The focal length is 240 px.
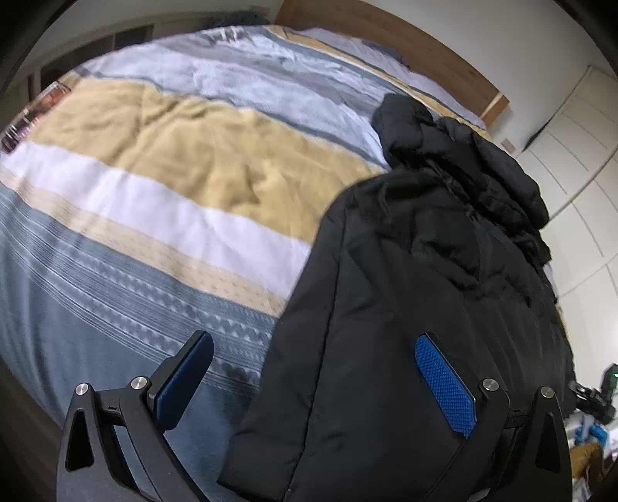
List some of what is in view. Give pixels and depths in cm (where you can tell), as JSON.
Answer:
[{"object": "smooth wooden headboard", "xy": [386, 34]}, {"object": "bed", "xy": [162, 201], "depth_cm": 15.4}]

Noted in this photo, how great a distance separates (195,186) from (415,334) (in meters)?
0.196

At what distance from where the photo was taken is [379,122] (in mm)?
325

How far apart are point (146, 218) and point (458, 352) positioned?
0.225 meters

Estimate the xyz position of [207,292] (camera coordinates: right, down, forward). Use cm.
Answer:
(-6.5, 1.8, 13.4)

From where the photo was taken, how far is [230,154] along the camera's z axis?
20.7 cm

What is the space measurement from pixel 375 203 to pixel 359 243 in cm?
4.5

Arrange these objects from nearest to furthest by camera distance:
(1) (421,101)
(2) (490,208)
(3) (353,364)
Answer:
(3) (353,364) < (2) (490,208) < (1) (421,101)

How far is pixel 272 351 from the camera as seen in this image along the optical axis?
0.371 feet

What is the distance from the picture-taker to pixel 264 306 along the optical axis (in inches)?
5.73

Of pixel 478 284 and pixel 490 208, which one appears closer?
pixel 478 284

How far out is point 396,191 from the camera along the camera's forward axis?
0.192m

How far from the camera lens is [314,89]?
1.325ft

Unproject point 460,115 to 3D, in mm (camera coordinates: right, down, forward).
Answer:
(981, -990, 1135)

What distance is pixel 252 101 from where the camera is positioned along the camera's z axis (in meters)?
0.281

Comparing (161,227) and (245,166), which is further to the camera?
(245,166)

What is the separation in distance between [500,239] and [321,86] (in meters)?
0.476

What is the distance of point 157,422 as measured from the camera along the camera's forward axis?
4.9 centimetres
